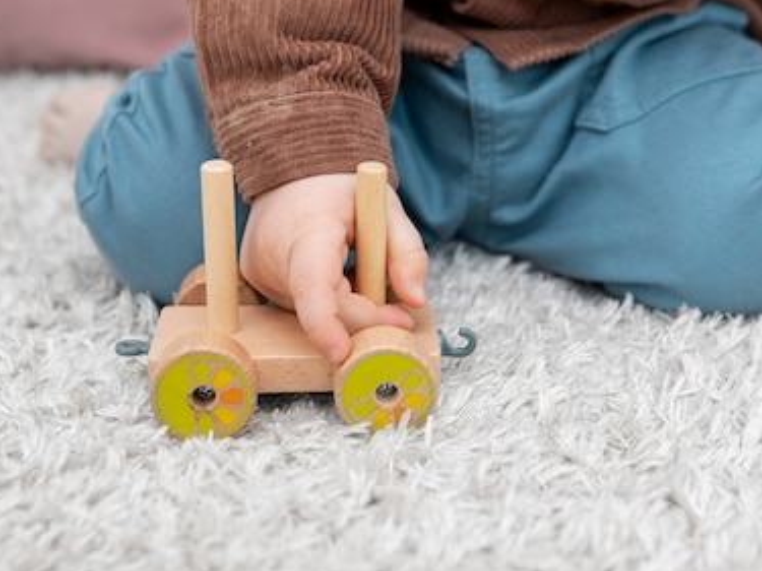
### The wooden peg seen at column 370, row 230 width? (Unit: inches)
0.4 inches.

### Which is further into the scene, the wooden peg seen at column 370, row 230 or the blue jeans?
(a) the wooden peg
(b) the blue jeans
b

